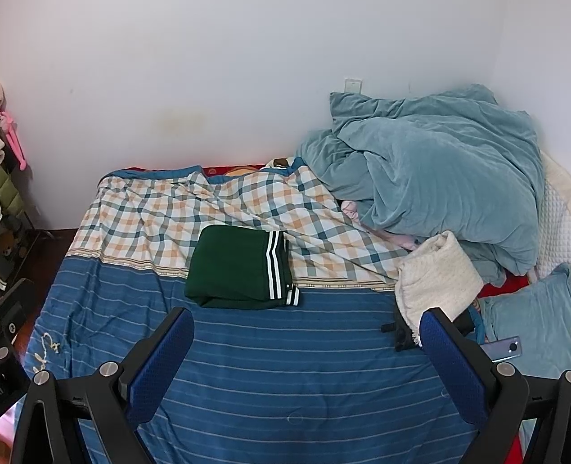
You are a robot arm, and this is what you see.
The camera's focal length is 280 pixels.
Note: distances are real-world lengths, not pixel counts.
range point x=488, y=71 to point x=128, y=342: 221.0 centimeters.
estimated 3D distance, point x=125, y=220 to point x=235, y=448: 110.6 centimeters.
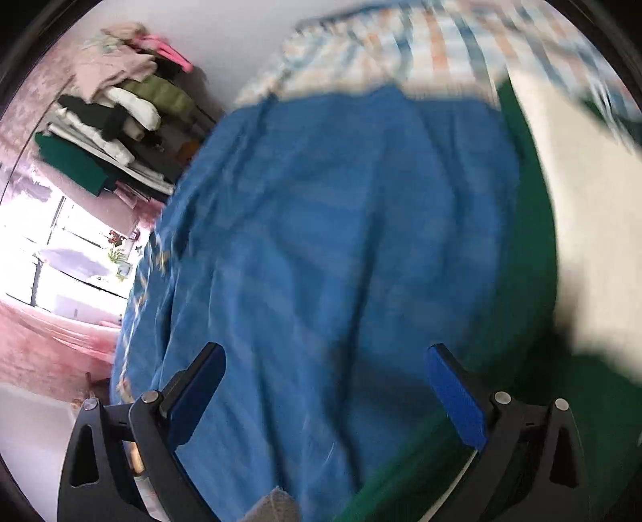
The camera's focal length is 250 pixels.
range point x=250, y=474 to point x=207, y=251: 28.4 centimeters.
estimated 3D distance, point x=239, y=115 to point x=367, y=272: 45.6 centimeters.
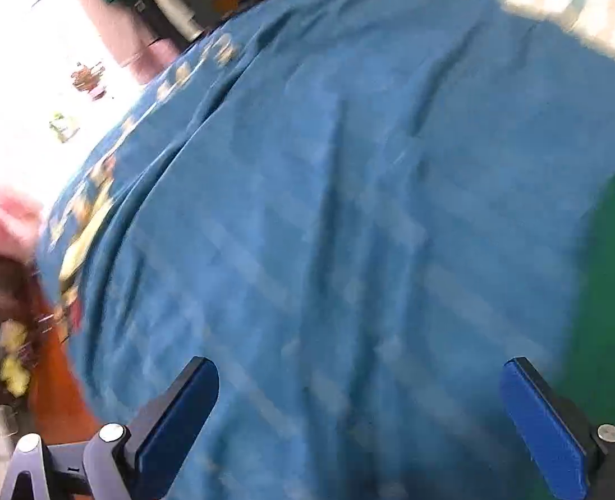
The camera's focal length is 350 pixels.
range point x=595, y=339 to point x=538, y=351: 4.4 centimeters.
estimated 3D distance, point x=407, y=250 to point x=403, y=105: 16.6 centimeters.
